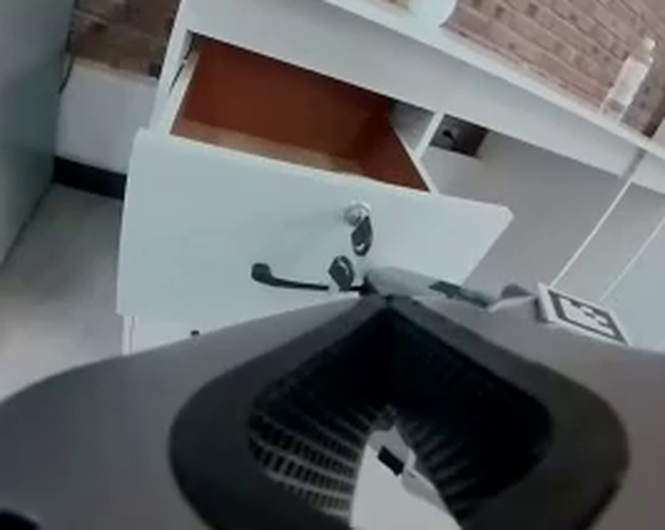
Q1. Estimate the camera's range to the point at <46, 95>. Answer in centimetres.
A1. Close to 68.8 centimetres.

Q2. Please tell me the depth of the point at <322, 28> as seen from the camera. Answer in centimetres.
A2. Looks like 32.2 centimetres.

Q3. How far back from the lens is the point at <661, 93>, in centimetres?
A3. I'd estimate 116.9 centimetres.

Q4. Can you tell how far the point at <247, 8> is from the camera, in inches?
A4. It's roughly 11.7 inches from the lens.

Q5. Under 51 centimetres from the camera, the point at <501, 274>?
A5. No.

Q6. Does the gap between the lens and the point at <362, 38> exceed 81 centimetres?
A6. No.

